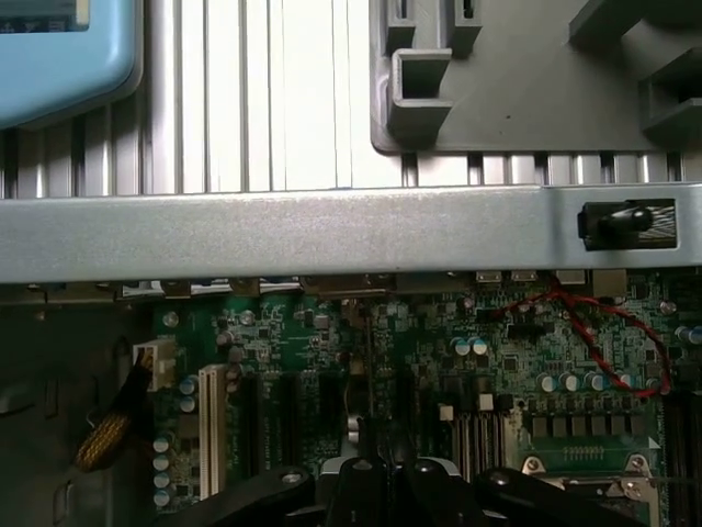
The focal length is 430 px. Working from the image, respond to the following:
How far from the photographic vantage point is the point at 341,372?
232 millimetres

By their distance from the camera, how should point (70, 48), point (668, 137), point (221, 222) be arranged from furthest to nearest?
1. point (668, 137)
2. point (70, 48)
3. point (221, 222)

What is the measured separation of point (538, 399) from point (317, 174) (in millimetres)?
177

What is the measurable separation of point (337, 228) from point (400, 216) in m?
0.01

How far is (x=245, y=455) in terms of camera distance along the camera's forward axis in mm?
230

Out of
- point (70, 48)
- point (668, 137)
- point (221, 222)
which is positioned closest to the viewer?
point (221, 222)

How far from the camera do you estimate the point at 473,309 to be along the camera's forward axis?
0.23 metres

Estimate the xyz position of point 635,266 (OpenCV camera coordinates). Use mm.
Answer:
(57, 0, 85)

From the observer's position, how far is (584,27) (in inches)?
9.43

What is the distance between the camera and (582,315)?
0.763 ft

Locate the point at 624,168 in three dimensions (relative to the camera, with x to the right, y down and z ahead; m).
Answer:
(0.165, -0.060, 0.256)

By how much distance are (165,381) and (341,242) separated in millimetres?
178

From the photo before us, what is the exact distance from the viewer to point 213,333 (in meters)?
0.23

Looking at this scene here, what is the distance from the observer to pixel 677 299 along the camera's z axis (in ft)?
0.77

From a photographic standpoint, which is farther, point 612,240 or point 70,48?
point 70,48

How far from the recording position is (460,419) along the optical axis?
0.22 m

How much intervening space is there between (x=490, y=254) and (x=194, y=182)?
0.21m

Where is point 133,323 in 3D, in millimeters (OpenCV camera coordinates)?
(-115, 29, 228)

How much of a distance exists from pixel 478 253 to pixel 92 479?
7.87 inches

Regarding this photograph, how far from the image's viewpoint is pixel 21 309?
151 mm

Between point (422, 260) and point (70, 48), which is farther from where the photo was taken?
point (70, 48)

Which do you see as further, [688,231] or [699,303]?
[699,303]

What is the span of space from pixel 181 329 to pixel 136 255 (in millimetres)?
163
